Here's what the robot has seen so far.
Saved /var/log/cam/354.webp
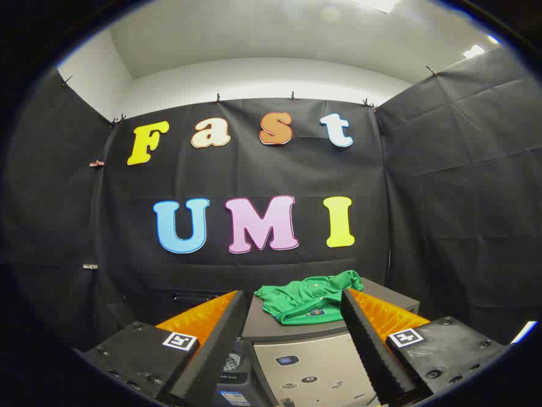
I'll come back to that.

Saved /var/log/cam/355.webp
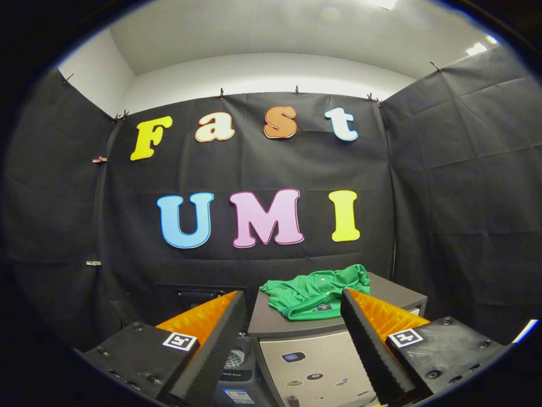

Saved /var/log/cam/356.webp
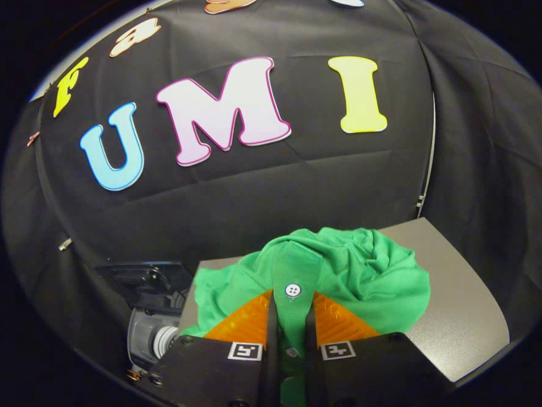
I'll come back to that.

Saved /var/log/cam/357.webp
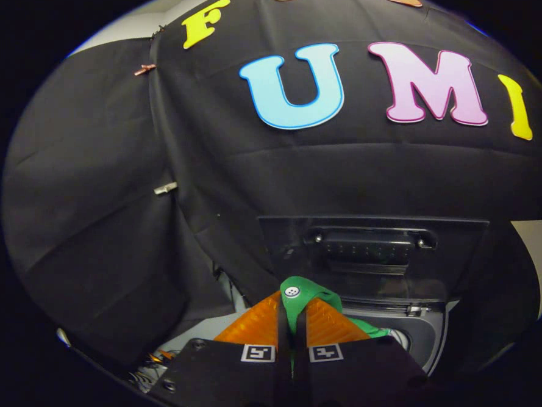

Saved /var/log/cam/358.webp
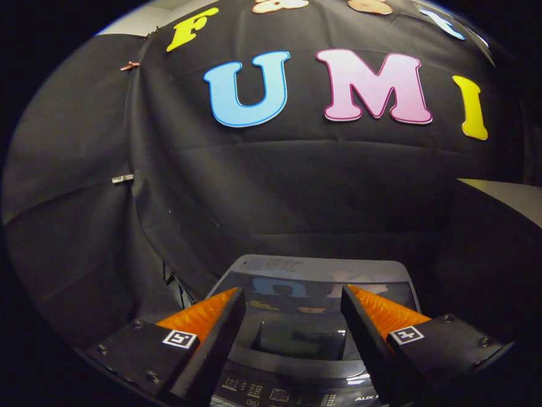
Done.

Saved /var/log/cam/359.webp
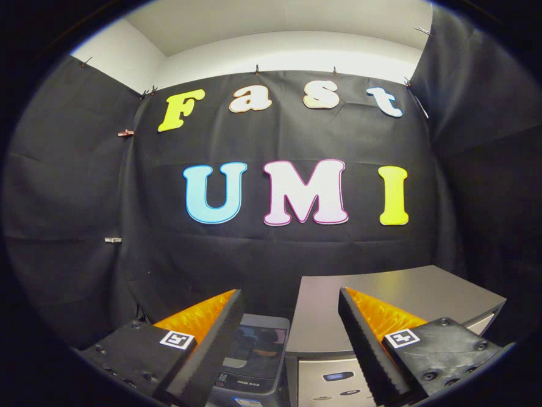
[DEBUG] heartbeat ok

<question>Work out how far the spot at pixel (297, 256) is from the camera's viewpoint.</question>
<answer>Estimated at 17.4 inches.</answer>
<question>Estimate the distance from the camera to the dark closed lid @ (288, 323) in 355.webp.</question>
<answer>Estimated at 12.8 inches.</answer>
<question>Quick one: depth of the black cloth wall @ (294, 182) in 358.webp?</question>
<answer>The depth is 16.9 inches.</answer>
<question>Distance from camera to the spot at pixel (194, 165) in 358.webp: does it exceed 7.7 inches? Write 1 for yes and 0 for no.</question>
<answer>1</answer>
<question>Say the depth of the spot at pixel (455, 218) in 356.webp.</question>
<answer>Looks like 18.2 inches.</answer>
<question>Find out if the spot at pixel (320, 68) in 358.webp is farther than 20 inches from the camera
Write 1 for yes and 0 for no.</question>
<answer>0</answer>
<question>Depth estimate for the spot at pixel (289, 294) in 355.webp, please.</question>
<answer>I'd estimate 17.5 inches.</answer>
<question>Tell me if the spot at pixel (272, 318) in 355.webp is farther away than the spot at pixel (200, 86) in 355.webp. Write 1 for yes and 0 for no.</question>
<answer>0</answer>
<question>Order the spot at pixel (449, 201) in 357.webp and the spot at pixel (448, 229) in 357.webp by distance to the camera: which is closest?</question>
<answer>The spot at pixel (448, 229) in 357.webp is closer to the camera.</answer>
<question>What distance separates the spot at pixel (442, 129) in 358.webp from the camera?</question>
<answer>I'd estimate 11.5 inches.</answer>
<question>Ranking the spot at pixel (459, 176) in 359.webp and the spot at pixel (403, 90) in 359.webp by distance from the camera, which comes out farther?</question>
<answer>The more distant is the spot at pixel (403, 90) in 359.webp.</answer>
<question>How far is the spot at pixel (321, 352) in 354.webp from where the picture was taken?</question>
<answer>Looks like 11.2 inches.</answer>
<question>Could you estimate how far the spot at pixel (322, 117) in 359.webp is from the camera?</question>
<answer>Around 18.6 inches.</answer>
